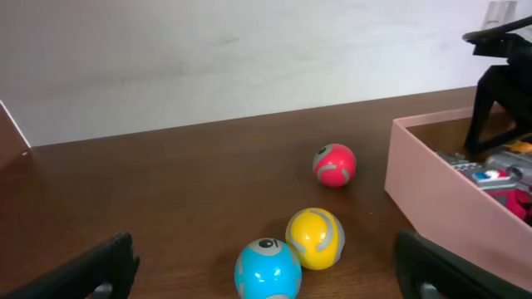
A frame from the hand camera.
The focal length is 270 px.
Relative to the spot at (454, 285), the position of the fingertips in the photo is higher.
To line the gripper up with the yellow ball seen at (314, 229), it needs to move 4.4 cm to the right.
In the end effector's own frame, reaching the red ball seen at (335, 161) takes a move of 8.8 cm to the right, 9.5 cm down and 23.7 cm forward.
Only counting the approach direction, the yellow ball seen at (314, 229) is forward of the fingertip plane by 12.2 cm.
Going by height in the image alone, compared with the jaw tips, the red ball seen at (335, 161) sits higher.
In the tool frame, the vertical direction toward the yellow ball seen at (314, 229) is down.
